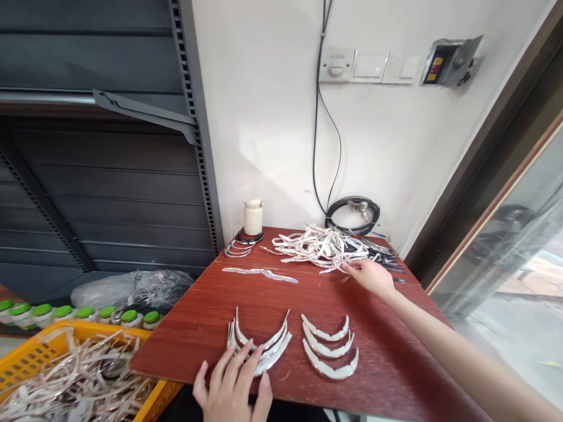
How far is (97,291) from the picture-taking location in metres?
0.786

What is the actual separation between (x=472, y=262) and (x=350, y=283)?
20.99 inches

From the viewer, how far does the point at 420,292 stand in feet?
1.530

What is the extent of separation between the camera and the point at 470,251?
2.100 feet

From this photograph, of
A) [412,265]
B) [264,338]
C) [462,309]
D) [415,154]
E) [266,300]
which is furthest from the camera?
[462,309]

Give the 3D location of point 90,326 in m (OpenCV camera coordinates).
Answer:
(-0.579, 0.464, 0.572)

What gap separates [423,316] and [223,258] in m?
0.494

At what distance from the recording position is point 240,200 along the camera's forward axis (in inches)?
28.93

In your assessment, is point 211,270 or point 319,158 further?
point 319,158

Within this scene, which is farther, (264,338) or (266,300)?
(266,300)

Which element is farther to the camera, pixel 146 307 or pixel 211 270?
pixel 146 307

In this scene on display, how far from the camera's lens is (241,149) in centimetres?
62.2

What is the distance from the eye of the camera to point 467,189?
526mm

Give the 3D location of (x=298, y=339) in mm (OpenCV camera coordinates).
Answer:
(30, 321, 345)

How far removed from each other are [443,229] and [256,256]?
0.629 meters

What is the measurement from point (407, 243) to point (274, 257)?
0.519 meters

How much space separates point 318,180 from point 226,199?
37.3cm

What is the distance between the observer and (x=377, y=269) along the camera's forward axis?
41.9 centimetres

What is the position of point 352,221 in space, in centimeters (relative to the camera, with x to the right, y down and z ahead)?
(28.8, 5.6, 74.5)

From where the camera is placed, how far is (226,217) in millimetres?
793

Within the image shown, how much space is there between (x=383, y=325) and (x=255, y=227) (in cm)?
51.4

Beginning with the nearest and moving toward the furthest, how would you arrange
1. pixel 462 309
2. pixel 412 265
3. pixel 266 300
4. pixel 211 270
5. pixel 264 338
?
pixel 264 338, pixel 266 300, pixel 211 270, pixel 412 265, pixel 462 309

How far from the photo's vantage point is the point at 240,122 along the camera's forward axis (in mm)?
582
